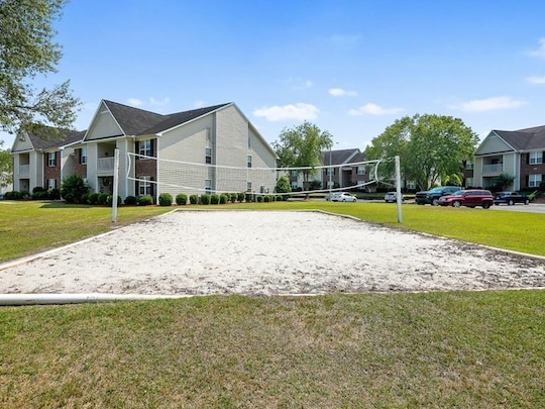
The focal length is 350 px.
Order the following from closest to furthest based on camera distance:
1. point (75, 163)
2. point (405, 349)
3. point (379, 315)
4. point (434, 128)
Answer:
point (405, 349) < point (379, 315) < point (75, 163) < point (434, 128)

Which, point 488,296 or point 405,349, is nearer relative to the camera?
point 405,349

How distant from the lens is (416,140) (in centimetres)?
4934

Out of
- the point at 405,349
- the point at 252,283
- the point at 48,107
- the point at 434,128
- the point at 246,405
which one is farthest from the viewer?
the point at 434,128

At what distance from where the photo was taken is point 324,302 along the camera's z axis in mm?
4300

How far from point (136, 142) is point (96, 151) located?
4.55 m

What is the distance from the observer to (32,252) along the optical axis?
7068 mm

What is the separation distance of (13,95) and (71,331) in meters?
9.70

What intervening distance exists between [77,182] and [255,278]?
3037 centimetres

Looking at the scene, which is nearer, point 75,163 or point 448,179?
point 75,163

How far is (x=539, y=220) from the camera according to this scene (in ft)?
51.6

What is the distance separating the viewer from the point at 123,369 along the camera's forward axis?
292cm

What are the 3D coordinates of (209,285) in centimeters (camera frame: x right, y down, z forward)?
(-92, 116, 502)

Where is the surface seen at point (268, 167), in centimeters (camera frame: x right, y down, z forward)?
(-44, -403, 3765)

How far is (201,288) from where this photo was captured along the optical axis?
4863 millimetres

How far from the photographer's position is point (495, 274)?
5.96 m

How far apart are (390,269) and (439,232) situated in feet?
19.2

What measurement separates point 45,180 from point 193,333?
4330cm

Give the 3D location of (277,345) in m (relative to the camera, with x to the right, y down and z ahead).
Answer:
(0.04, 1.34, 3.34)

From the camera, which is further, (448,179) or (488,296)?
(448,179)

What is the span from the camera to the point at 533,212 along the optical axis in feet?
73.1

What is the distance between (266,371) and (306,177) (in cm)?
6291

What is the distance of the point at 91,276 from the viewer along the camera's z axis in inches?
213
